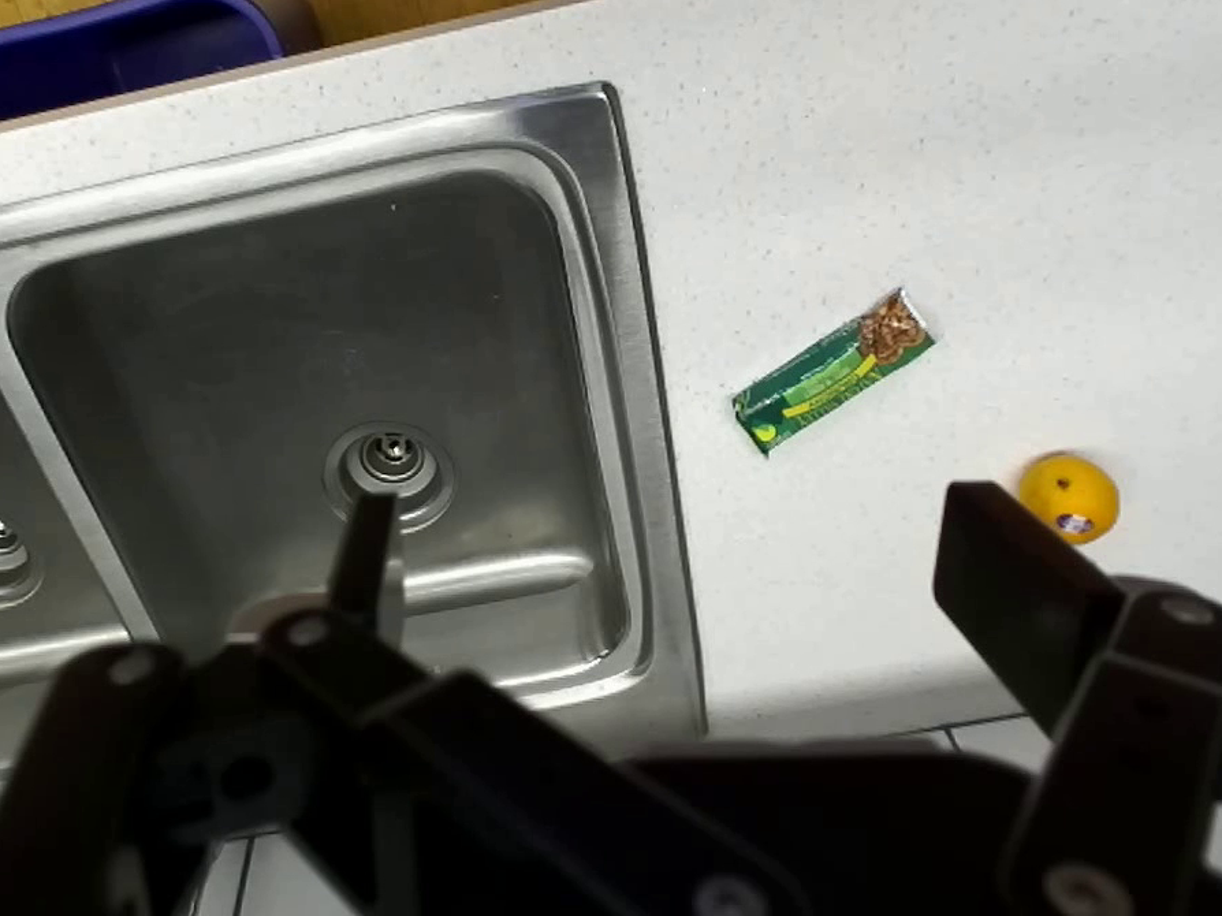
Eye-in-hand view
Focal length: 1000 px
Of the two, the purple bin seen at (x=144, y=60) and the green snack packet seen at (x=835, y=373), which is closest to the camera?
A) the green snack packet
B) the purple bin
A

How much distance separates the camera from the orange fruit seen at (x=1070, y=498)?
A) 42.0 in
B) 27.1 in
B

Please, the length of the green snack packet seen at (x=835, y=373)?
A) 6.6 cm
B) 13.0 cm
B

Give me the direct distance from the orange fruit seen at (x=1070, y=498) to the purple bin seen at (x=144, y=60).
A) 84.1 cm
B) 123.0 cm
A

